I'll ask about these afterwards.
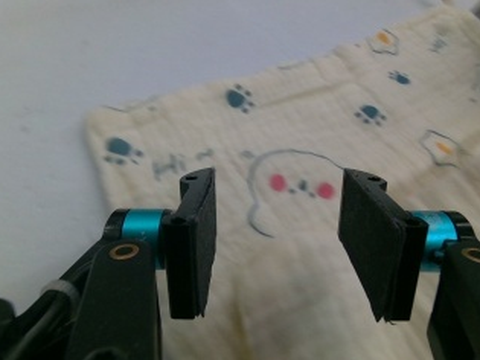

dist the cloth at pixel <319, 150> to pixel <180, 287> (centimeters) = 11
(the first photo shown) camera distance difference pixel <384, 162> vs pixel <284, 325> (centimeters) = 5
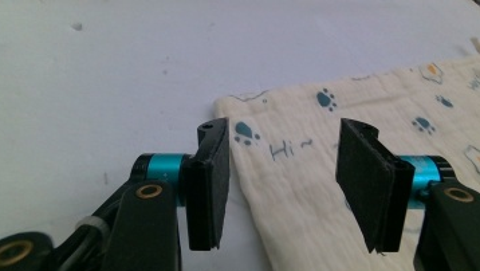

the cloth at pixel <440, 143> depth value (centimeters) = 20
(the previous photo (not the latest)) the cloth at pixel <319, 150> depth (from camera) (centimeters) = 17
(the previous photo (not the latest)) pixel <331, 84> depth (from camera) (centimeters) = 20
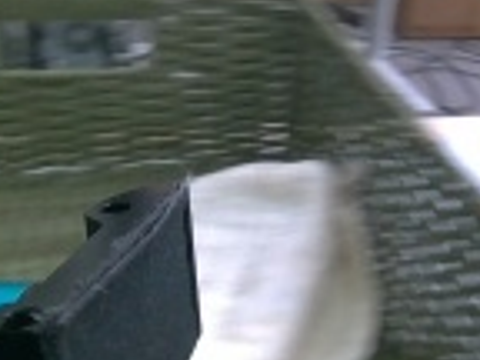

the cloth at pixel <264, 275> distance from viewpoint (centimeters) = 37
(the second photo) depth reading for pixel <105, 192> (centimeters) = 12
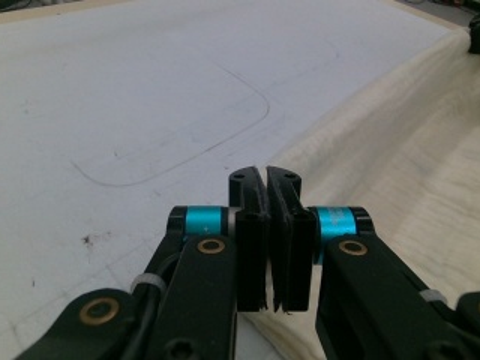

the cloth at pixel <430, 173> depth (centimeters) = 22
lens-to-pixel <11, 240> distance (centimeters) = 14
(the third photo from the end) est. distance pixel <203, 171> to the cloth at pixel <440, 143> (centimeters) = 19
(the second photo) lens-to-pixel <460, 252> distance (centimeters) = 5
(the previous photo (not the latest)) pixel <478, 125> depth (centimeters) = 57
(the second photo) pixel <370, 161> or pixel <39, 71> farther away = pixel <39, 71>
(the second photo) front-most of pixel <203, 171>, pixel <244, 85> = pixel <203, 171>
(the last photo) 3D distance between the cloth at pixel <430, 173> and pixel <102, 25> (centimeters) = 30
